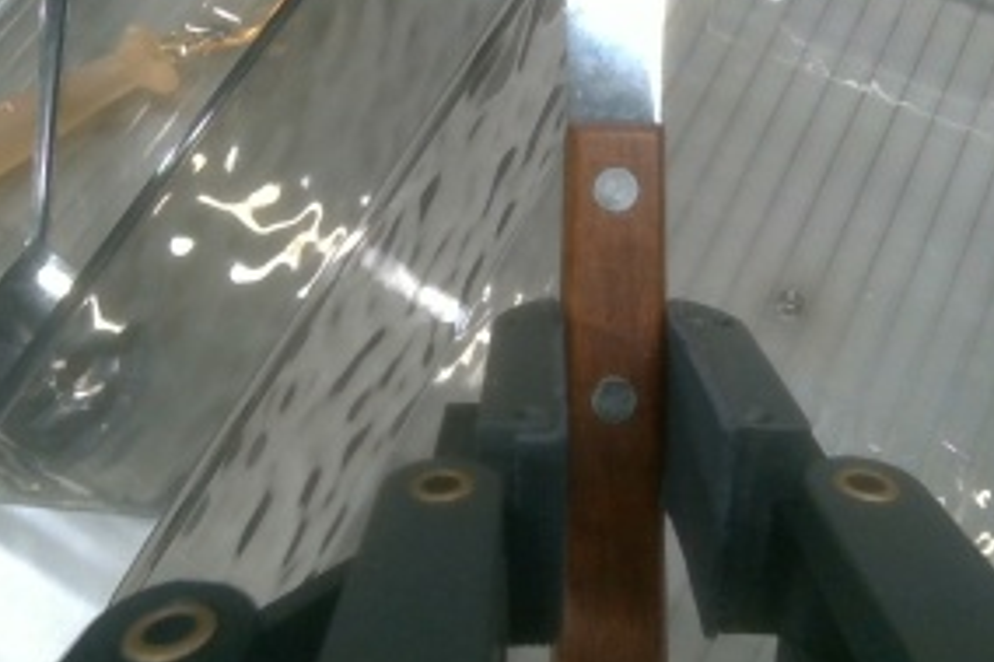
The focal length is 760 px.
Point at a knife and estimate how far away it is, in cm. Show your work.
Position in the image: (610, 642)
Edges: (565, 311), (663, 311)
Size in the image = 663 - 565 = 98 px
True size ~ 1.2 cm
Distance from the camera = focal length * true size / size in the image = 760 * 1.2 / 98 = 9.3 cm
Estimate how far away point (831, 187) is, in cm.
21.0
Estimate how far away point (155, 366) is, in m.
0.16
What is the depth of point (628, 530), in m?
0.09
